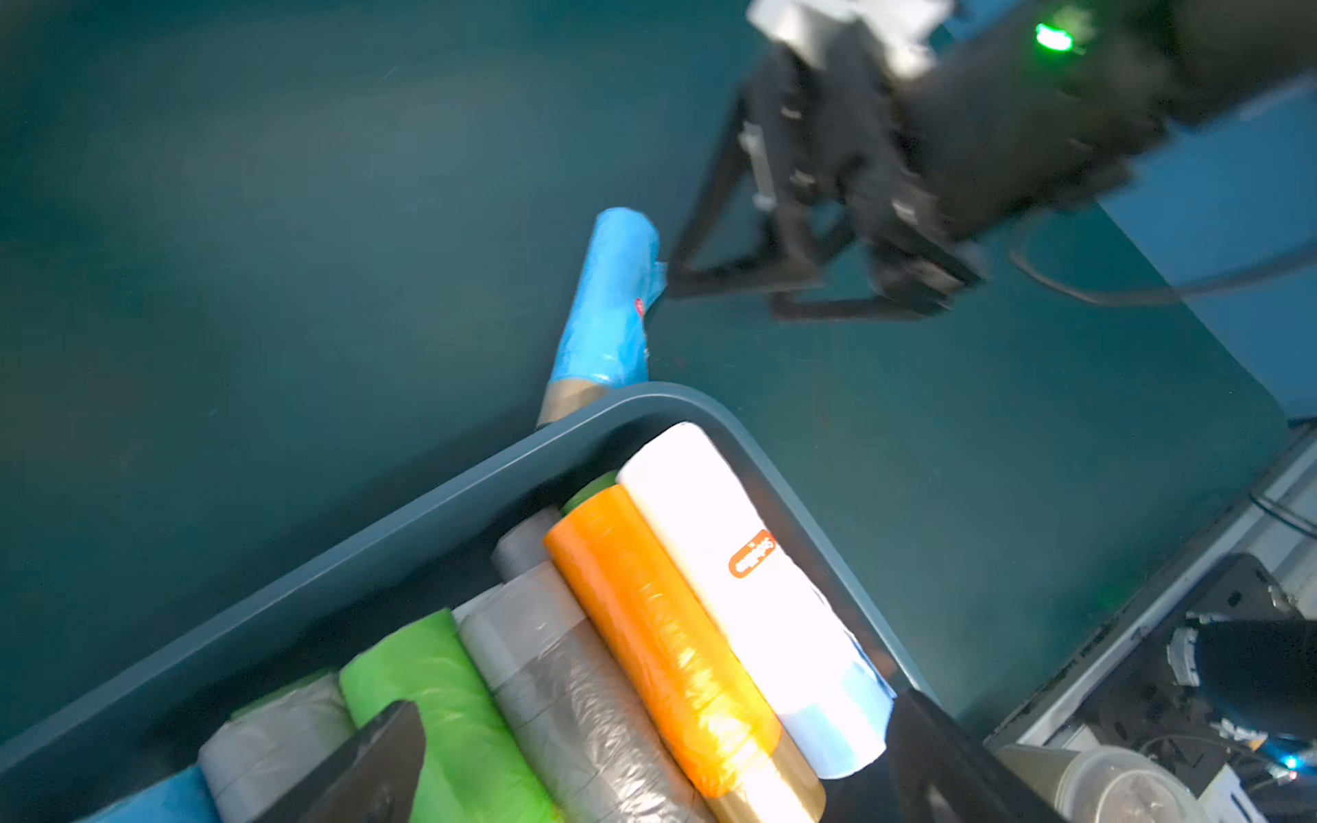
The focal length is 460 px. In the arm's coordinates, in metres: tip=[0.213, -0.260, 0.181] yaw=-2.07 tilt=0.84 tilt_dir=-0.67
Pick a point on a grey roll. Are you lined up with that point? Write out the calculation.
Grey roll: at (564, 695)
Spot straight below the gripper: (605, 664)
Offset right in the picture ≈ -0.015 m
Offset up in the picture ≈ -0.009 m
Picture right, in the arm's axes = (cos(yaw), sin(yaw)) = (cos(-2.07), sin(-2.07)) = (-0.479, -0.878)
Picture up, in the arm's axes = (-sin(yaw), cos(yaw)) = (0.878, -0.479)
Move = offset right × picture right + offset up × picture up = -0.015 × (-0.479, -0.878) + (-0.009) × (0.878, -0.479) = (-0.001, 0.017) m
New position = tip + move = (0.213, -0.260) + (-0.001, 0.017) = (0.212, -0.243) m
Distance to move = √((-0.001)² + 0.017²) = 0.017 m
Lined up (within 0.02 m)? 0.017 < 0.02, so yes
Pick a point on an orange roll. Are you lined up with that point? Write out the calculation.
Orange roll: at (734, 749)
Spot straight below the gripper: (605, 664)
Offset right in the picture ≈ 0.050 m
Offset up in the picture ≈ -0.029 m
Picture right, in the arm's axes = (cos(yaw), sin(yaw)) = (cos(-2.07), sin(-2.07)) = (-0.479, -0.878)
Picture up, in the arm's axes = (-sin(yaw), cos(yaw)) = (0.878, -0.479)
Move = offset right × picture right + offset up × picture up = 0.050 × (-0.479, -0.878) + (-0.029) × (0.878, -0.479) = (-0.049, -0.030) m
New position = tip + move = (0.213, -0.260) + (-0.049, -0.030) = (0.164, -0.290) m
Distance to move = √((-0.049)² + (-0.030)²) = 0.057 m
Lined up (within 0.02 m)? 0.057 ≥ 0.02, so no
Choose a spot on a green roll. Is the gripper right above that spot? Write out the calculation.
Green roll: at (482, 784)
Spot straight below the gripper: (605, 664)
Offset right in the picture ≈ -0.042 m
Offset up in the picture ≈ -0.034 m
Picture right, in the arm's axes = (cos(yaw), sin(yaw)) = (cos(-2.07), sin(-2.07)) = (-0.479, -0.878)
Picture up, in the arm's axes = (-sin(yaw), cos(yaw)) = (0.878, -0.479)
Move = offset right × picture right + offset up × picture up = -0.042 × (-0.479, -0.878) + (-0.034) × (0.878, -0.479) = (-0.010, 0.053) m
New position = tip + move = (0.213, -0.260) + (-0.010, 0.053) = (0.203, -0.207) m
Distance to move = √((-0.010)² + 0.053²) = 0.054 m
Lined up (within 0.02 m)? 0.054 ≥ 0.02, so no
